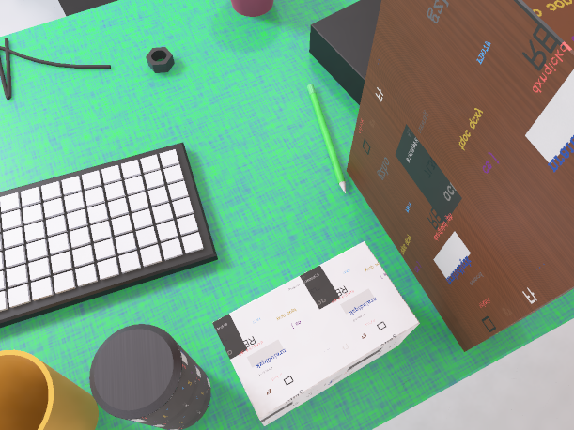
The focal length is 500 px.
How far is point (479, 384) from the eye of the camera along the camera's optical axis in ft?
3.984

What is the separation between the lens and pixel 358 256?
1.219 ft

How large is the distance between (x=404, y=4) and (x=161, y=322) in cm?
31.6

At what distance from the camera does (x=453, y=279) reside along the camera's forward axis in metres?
0.383

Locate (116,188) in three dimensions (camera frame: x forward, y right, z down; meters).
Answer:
(0.472, -0.162, -0.025)

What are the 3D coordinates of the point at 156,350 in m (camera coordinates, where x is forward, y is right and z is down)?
(0.291, -0.076, 0.079)

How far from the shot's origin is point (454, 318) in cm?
41.2

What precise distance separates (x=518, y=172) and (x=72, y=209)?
1.247 ft

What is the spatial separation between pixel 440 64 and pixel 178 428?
31.5 cm

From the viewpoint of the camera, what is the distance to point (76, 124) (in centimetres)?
52.6

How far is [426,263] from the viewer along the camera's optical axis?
0.417m

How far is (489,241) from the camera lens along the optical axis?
31.4 centimetres

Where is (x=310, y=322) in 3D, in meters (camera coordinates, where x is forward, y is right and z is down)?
(0.350, 0.017, 0.076)

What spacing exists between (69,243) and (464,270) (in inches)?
13.31

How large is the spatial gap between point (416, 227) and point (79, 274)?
29.2cm

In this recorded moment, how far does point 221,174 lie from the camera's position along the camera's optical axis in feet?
1.637

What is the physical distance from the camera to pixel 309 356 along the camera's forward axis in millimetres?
340
